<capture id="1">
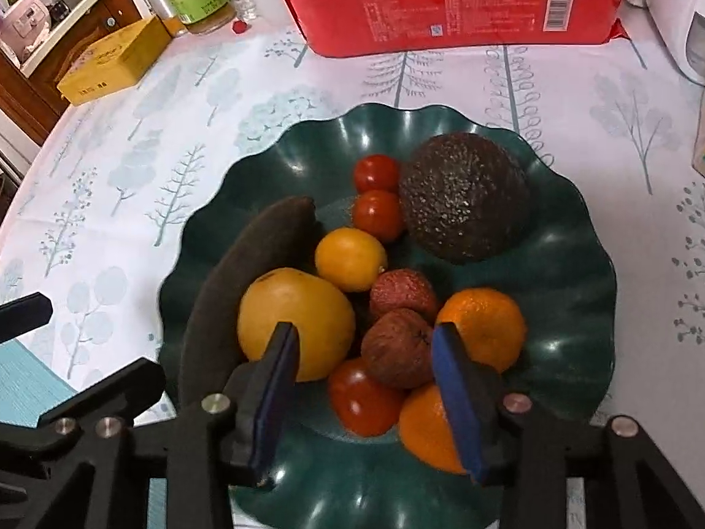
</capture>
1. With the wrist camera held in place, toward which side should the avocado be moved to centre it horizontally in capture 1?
Left
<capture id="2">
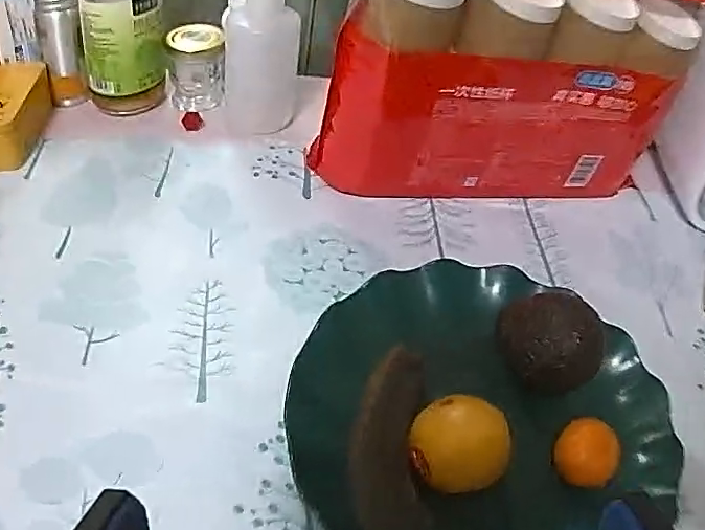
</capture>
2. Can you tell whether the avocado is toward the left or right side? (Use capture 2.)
Right
